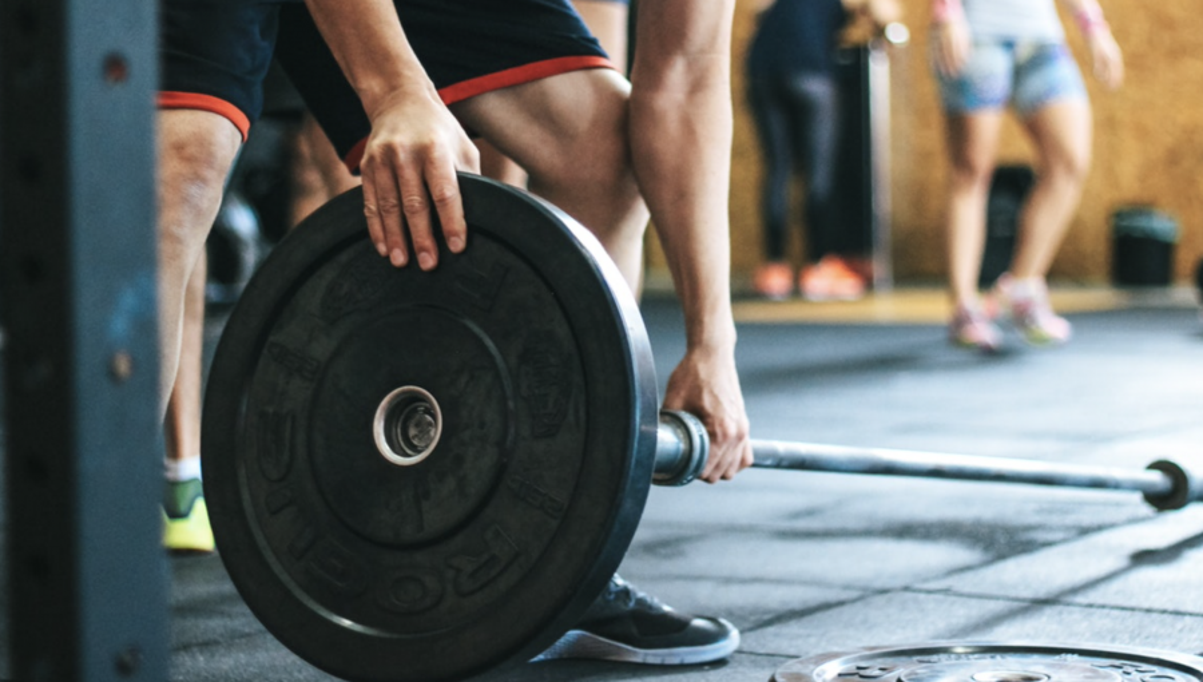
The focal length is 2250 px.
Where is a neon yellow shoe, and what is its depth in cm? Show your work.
Location: (186, 518)
Opposite edges: (181, 482), (191, 552)
Size in the image = √((191 − 181)² + (552 − 482)²) = 71 px
Real size ≈ 8.5 cm
Depth = focal length × real size ÷ size in the image = 2250 × 8.5 ÷ 71 = 269.4 cm
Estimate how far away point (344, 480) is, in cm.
198.6
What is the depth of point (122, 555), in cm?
153.8
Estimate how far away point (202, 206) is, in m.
2.274
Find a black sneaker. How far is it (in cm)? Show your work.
Location: (644, 631)
Opposite edges: (535, 658), (738, 637)
Size in the image = √((738 − 535)² + (658 − 637)²) = 204 px
Real size ≈ 20.2 cm
Depth = focal length × real size ÷ size in the image = 2250 × 20.2 ÷ 204 = 222.8 cm
